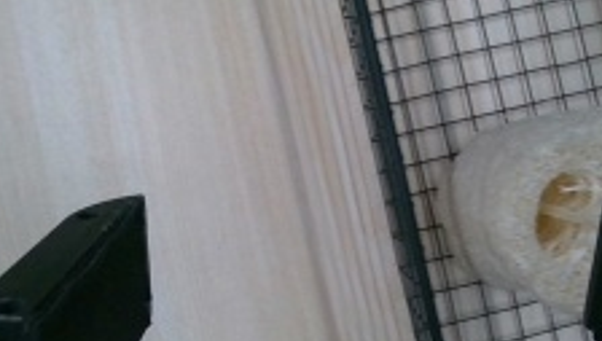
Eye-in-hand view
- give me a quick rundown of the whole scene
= A pale wood-grain surface fills the left and middle of the view, with a black wire mesh basket or tray on the right. A whitish, rough-textured loofah-like piece with a hole in its end sits on the mesh. Black gripper fingers show at the lower left and right edges.
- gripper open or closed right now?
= Open
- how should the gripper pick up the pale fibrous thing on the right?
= Gently, around its outer sides
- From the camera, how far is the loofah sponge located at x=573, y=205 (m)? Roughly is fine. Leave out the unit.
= 0.16
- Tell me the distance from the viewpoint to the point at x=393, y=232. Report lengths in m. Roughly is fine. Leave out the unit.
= 0.24
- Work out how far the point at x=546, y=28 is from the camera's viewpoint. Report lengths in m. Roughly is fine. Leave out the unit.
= 0.24
